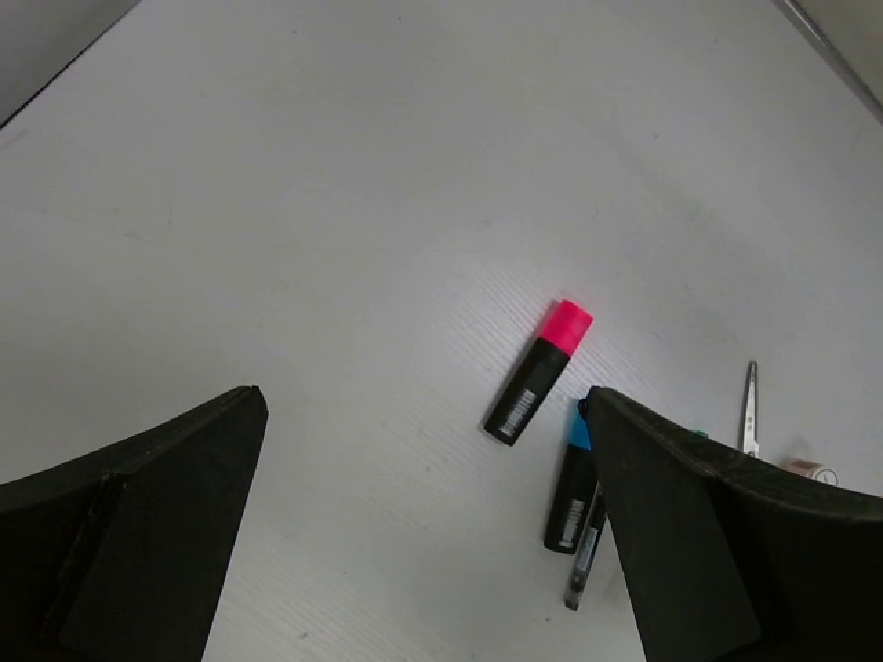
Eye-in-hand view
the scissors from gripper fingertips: 0.352 metres.
